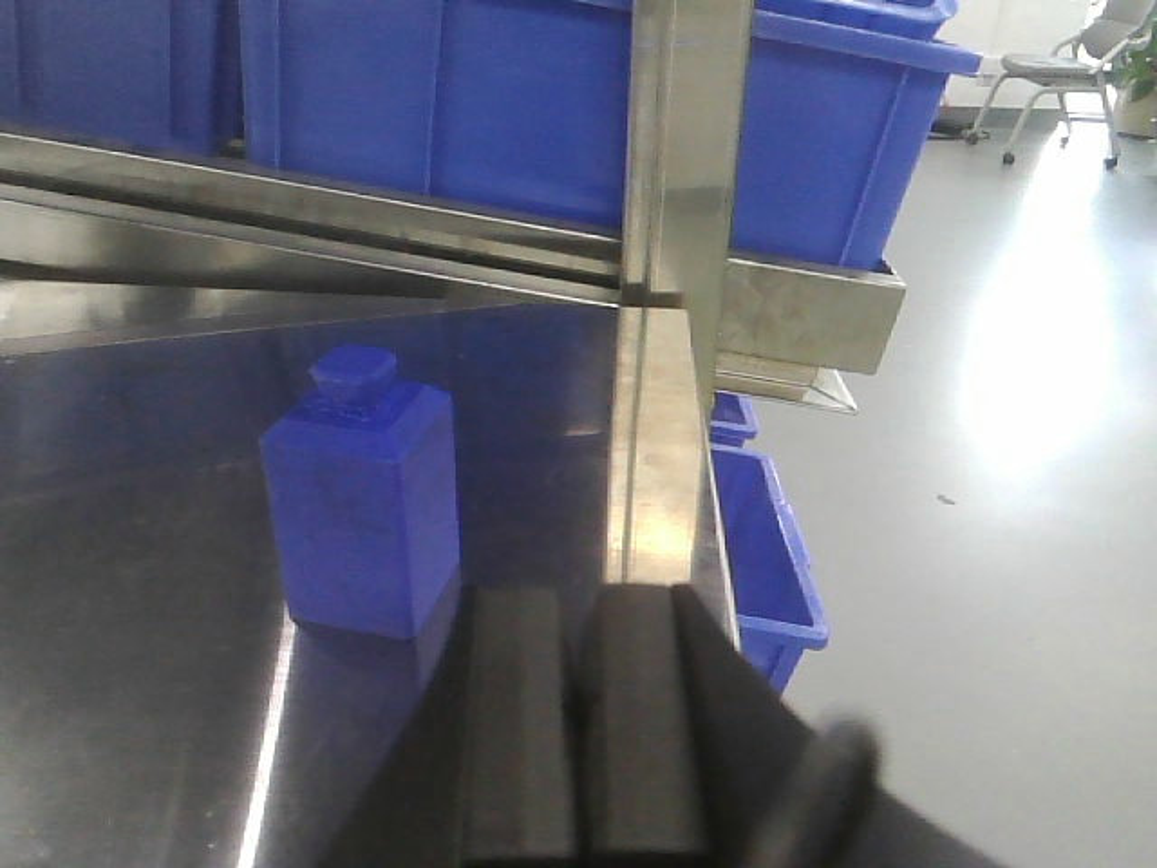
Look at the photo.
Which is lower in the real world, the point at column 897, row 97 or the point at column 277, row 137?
The point at column 277, row 137 is lower.
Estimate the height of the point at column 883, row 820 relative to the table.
Its height is 146 millimetres.
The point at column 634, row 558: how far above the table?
Its height is 0 millimetres.
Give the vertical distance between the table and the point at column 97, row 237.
Its height is 24 millimetres.
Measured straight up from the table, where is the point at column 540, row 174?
It's 55 millimetres up.
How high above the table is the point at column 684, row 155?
It's 86 millimetres up.
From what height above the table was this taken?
The camera is at 207 millimetres.
